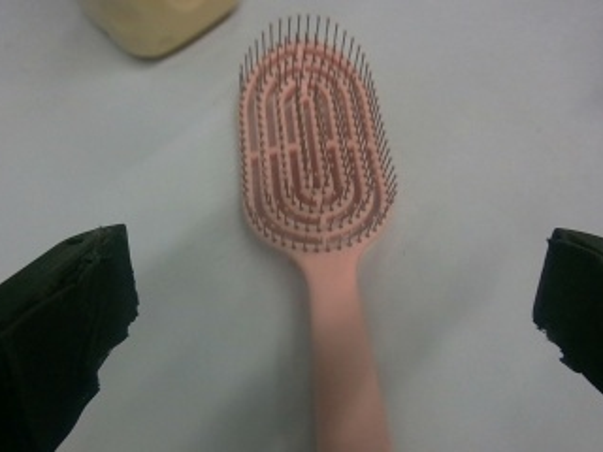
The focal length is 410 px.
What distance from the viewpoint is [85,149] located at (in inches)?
8.39

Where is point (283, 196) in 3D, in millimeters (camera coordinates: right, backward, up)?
(-8, -192, 14)

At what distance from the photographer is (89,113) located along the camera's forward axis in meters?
0.221

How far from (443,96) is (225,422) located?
197mm

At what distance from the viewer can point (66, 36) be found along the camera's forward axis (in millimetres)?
241

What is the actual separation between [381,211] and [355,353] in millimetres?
67

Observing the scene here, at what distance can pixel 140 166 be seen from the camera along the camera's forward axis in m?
0.209

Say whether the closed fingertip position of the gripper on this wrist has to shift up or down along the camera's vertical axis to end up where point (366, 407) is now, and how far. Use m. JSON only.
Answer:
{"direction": "down", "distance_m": 0.059}

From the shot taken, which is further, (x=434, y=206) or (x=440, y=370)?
(x=434, y=206)

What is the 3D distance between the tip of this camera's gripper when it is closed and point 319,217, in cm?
7.1

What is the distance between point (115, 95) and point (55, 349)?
0.199 metres

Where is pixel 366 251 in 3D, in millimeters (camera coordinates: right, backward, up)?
(31, -194, -12)

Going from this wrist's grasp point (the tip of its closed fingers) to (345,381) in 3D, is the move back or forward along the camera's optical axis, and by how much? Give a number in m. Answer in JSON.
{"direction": "forward", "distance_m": 0.037}

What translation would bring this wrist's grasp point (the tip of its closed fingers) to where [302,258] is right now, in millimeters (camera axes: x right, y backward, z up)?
(-8, -59, -7)

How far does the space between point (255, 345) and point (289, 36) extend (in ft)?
0.579

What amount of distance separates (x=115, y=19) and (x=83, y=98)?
1.89 inches

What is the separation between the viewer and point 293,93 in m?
0.214

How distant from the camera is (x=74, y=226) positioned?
0.197m

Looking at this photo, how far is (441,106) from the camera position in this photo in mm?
223

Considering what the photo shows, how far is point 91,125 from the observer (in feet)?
0.717

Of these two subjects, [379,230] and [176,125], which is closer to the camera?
[379,230]

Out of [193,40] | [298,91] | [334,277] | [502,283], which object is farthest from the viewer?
[193,40]

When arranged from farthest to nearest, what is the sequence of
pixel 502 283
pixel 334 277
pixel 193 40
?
pixel 193 40
pixel 502 283
pixel 334 277

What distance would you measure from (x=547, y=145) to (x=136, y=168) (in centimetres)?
21.5

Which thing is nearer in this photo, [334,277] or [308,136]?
[334,277]

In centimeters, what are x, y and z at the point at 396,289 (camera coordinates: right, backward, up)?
(4.3, -18.7, -2.9)

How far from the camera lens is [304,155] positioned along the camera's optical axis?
20.2 centimetres
